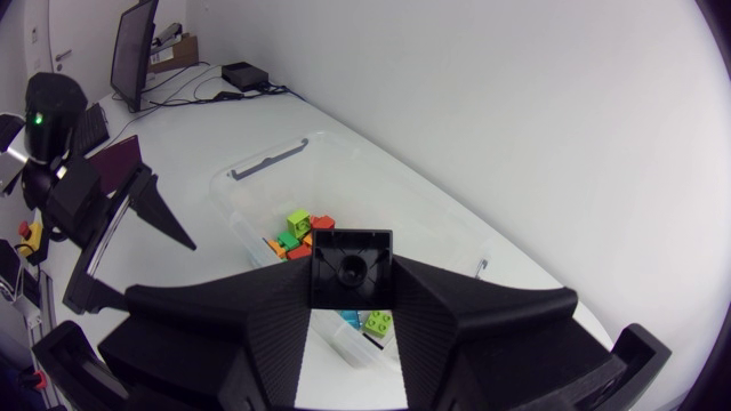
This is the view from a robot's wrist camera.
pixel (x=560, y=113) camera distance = 13.6in
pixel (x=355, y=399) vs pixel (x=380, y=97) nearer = Pixel (x=355, y=399)
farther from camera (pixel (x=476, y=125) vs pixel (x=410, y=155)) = Pixel (x=410, y=155)
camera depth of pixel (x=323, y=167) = 15.0in
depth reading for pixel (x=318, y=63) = 29.3in
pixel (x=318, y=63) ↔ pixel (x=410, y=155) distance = 16.5in
